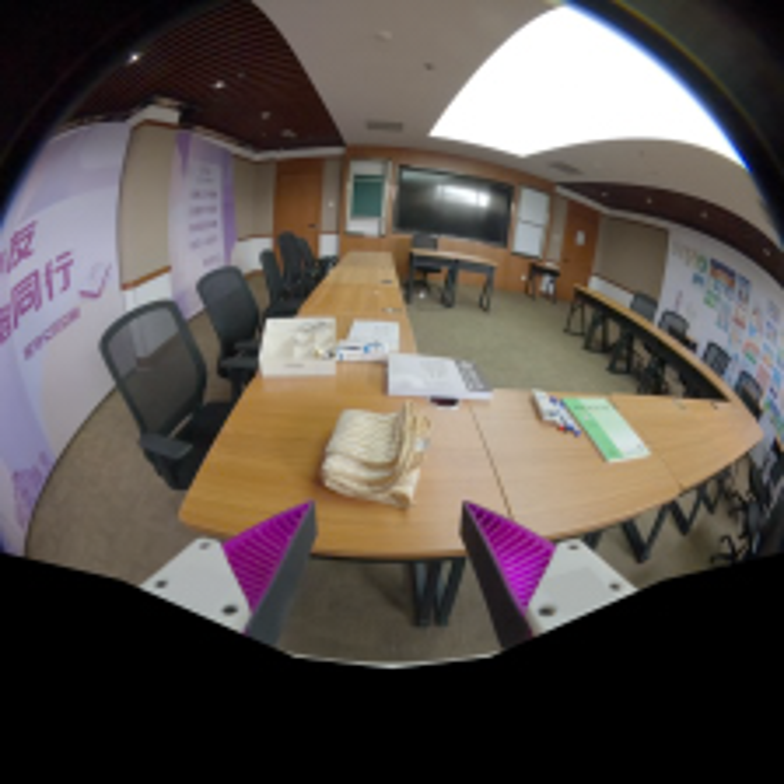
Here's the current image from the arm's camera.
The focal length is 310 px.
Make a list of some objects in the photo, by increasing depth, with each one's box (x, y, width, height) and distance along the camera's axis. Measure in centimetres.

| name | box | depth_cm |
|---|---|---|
| beige folded cloth | [322, 402, 108, 106] | 51.9 |
| green booklet | [564, 399, 87, 63] | 75.7 |
| black mesh office chair | [98, 301, 133, 189] | 86.1 |
| white box | [259, 318, 77, 60] | 87.0 |
| black mesh office chair | [196, 266, 66, 133] | 146.8 |
| black mesh office chair | [259, 248, 45, 70] | 213.8 |
| black mesh office chair | [276, 231, 39, 67] | 255.4 |
| black mesh office chair | [298, 238, 38, 46] | 278.5 |
| purple banner | [168, 130, 66, 188] | 281.1 |
| black mesh office chair | [609, 294, 49, 80] | 332.7 |
| wooden door | [273, 158, 49, 98] | 454.7 |
| black flat screen | [396, 168, 115, 77] | 486.8 |
| wooden door | [556, 200, 42, 101] | 541.5 |

